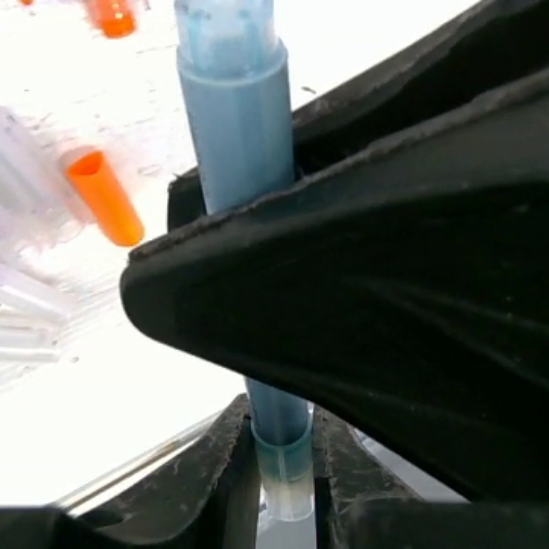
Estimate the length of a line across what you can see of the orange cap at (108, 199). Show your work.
Actual size ≈ 1.2 cm
Edge pixels: (91, 211), (123, 191)
Apparent size = √((123 - 91)² + (211 - 191)²) = 38 px
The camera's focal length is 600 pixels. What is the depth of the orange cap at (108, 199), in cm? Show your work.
Distance = focal length · actual size / apparent size = 600 · 1.2 / 38 = 18.9 cm
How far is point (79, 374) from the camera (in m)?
0.227
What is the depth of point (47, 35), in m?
0.157
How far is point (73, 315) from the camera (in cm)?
21.0
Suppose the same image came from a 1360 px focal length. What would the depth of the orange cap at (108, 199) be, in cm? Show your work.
Distance = focal length · actual size / apparent size = 1360 · 1.2 / 38 = 42.9 cm
